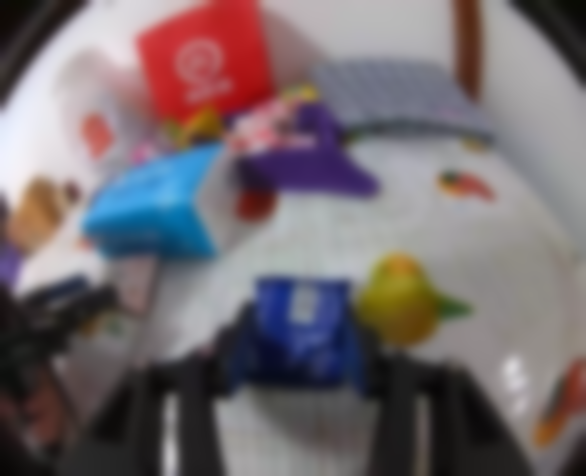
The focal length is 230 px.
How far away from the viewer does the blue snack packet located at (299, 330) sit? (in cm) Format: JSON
{"result_cm": 10.2}
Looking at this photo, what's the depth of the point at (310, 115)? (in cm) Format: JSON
{"result_cm": 29.8}
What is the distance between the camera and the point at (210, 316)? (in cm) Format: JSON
{"result_cm": 13.2}
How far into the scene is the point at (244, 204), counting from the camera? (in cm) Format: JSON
{"result_cm": 20.4}
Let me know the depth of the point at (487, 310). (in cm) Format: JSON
{"result_cm": 10.5}
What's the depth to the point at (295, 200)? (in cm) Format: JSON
{"result_cm": 19.7}
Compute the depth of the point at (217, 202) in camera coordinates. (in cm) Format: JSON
{"result_cm": 16.2}
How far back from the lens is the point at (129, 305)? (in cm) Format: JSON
{"result_cm": 13.6}
